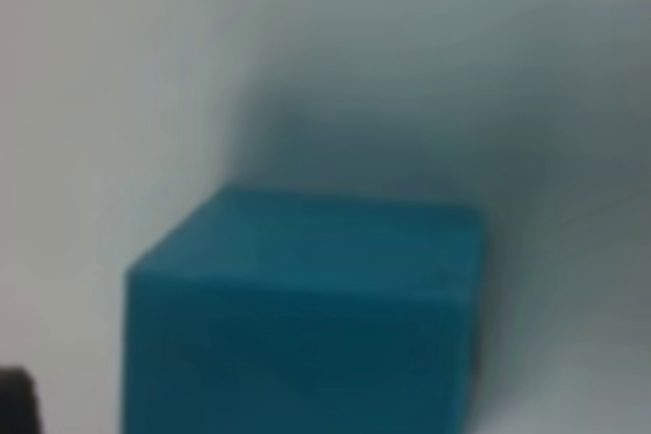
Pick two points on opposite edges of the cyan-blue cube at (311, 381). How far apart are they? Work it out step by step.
Physical size ≈ 3.9 cm
Opposite edges: (124, 377), (470, 385)
Size in pixels = √((470 − 124)² + (385 − 377)²) = 346 px
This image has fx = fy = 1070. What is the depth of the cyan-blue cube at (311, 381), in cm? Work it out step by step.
Depth = focal length × physical size / size in pixels = 1070 × 3.9 / 346 = 12.1 cm
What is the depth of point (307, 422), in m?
0.120
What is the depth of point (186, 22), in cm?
15.9
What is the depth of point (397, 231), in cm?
14.6
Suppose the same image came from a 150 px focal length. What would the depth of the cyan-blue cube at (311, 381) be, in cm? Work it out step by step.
Depth = focal length × physical size / size in pixels = 150 × 3.9 / 346 = 1.7 cm
